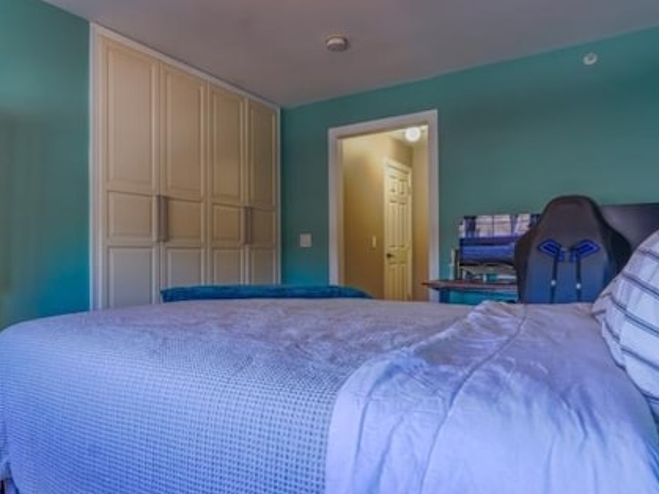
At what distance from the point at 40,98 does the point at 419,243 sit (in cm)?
545

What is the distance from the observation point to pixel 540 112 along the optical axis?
3.92 m

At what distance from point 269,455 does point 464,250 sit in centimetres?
327

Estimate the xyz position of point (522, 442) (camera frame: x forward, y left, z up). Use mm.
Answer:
(656, -242, -250)

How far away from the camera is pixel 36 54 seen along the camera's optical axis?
8.74 feet

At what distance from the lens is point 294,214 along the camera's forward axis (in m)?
5.01

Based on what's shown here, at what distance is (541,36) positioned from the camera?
11.9ft

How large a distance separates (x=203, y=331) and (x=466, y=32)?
308 centimetres

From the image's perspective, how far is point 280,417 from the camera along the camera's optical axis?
2.55ft

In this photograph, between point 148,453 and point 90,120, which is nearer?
point 148,453

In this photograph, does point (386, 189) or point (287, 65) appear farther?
point (386, 189)

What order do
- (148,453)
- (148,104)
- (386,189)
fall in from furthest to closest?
1. (386,189)
2. (148,104)
3. (148,453)

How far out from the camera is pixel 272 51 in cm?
358

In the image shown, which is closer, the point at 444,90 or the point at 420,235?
the point at 444,90

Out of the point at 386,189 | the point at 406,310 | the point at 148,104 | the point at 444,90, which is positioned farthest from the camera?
the point at 386,189

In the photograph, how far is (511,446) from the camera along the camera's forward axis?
656 mm

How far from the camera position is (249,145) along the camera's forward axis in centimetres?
455

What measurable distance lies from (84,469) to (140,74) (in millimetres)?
3061

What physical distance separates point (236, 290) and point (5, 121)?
1.62 m

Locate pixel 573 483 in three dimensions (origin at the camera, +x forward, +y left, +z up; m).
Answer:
(0.62, -0.28, -0.28)

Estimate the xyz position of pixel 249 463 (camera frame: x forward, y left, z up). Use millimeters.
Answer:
(784, 134, -357)

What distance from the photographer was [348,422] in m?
0.72

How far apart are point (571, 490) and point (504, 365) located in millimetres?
294
